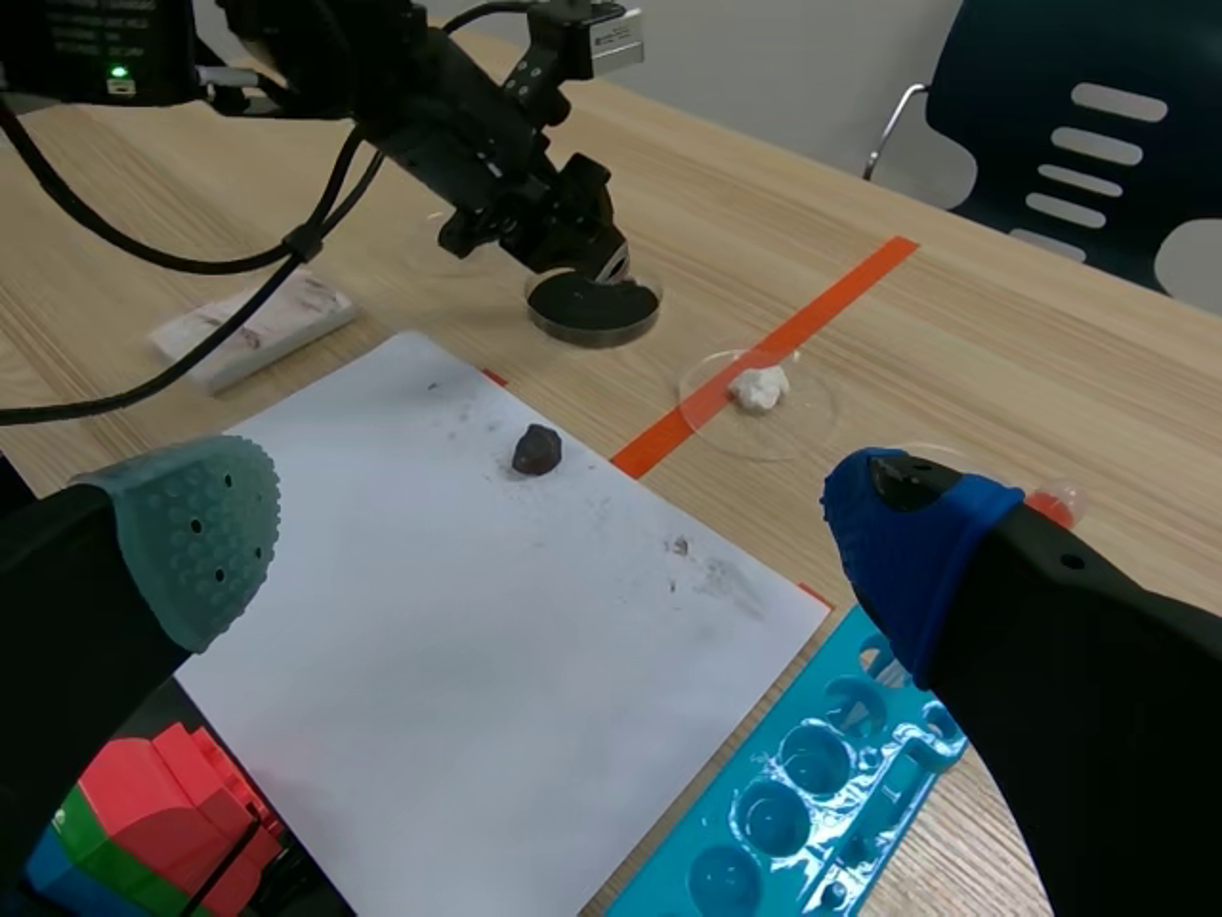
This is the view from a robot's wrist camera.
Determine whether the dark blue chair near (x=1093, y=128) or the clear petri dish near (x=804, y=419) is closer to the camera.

The clear petri dish

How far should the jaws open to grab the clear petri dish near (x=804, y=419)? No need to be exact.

0.09 m

